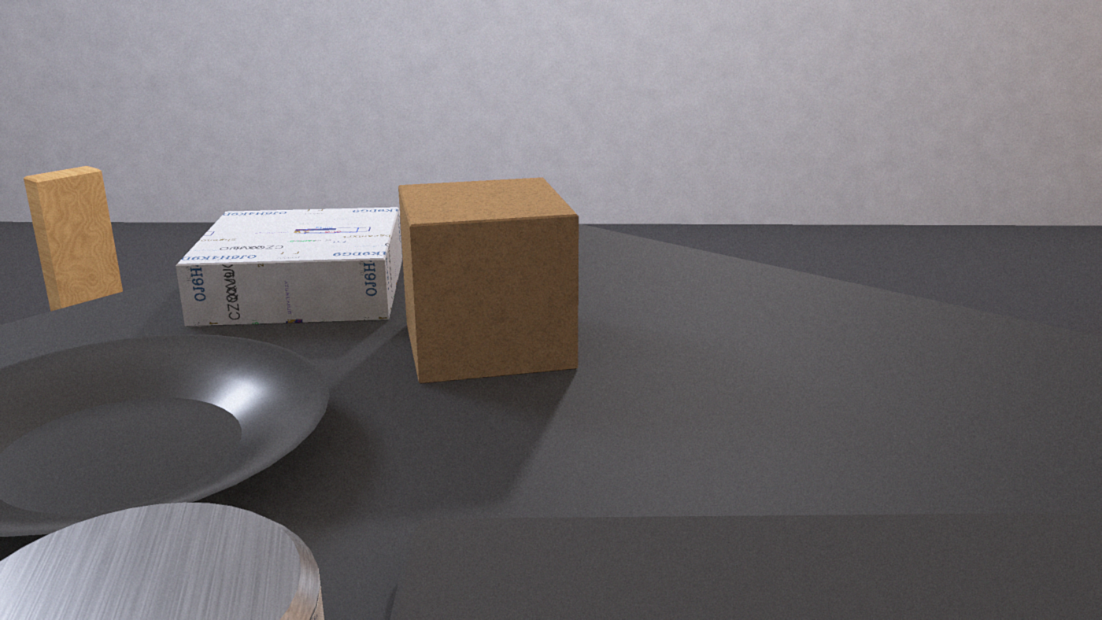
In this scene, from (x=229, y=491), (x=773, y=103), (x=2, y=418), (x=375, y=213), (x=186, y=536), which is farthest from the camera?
(x=773, y=103)

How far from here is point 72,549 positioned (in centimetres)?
23.5

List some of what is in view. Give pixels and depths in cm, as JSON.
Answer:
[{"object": "box", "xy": [489, 278], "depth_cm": 39.4}]

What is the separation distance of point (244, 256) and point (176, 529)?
0.801ft

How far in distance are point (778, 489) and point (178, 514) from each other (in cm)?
19.1

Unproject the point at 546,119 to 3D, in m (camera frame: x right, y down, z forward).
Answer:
(-0.016, -0.710, 3.560)

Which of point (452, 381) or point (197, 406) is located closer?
point (197, 406)

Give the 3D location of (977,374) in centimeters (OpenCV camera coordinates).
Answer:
(18.4, 2.8, 41.1)

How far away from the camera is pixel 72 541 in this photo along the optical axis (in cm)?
23.8

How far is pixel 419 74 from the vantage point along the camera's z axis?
3514 millimetres

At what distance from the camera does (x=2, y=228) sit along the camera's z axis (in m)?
3.673

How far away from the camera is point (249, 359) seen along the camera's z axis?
15.50 inches

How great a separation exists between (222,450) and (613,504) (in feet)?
0.469

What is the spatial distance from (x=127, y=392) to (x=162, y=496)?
8.6 cm

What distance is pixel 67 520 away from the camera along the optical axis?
0.939 feet

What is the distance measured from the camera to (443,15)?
11.276ft

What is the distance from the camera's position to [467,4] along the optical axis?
3421mm

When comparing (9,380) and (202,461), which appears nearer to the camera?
(202,461)
